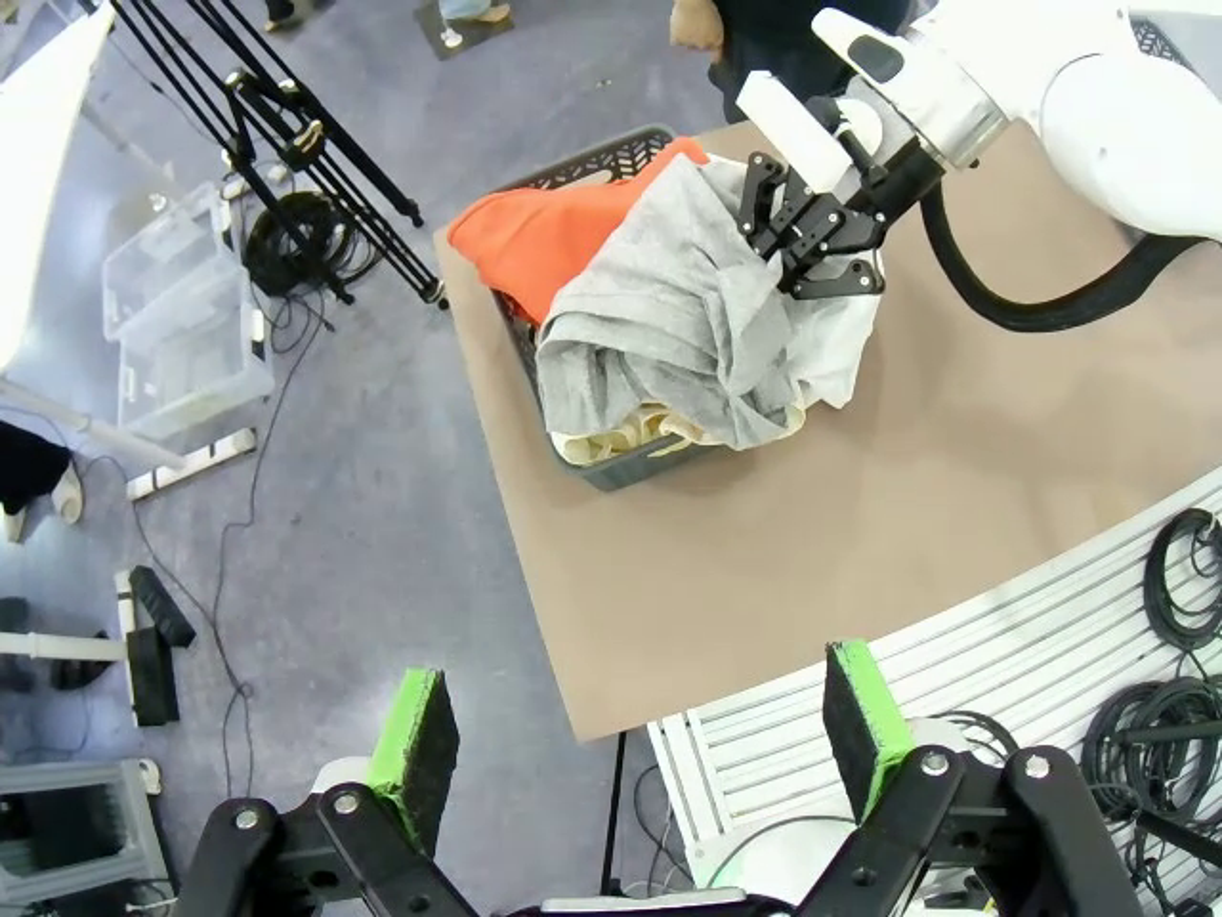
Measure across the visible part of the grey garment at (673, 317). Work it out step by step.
True span ~ 18.9 cm
Opposite edges: (666, 406), (686, 156)
Apparent span = sqrt((686 - 666)**2 + (406 - 156)**2) = 251 px
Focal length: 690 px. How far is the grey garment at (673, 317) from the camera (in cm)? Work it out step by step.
Depth = focal length * true span / apparent span = 690 * 18.9 / 251 = 52.0 cm
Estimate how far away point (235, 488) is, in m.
1.733
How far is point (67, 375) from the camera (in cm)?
200.7
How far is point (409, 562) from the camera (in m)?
1.604
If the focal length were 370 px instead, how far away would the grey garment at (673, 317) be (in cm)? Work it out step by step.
Depth = focal length * true span / apparent span = 370 * 18.9 / 251 = 27.9 cm
